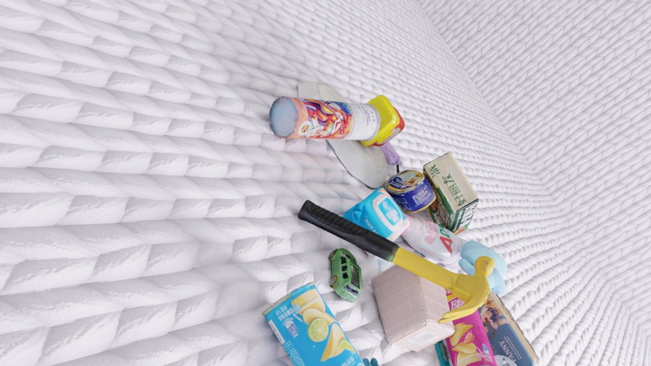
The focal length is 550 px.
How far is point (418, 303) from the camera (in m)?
0.801
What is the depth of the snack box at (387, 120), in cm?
109.9
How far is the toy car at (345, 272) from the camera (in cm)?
80.1
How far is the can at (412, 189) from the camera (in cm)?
107.8
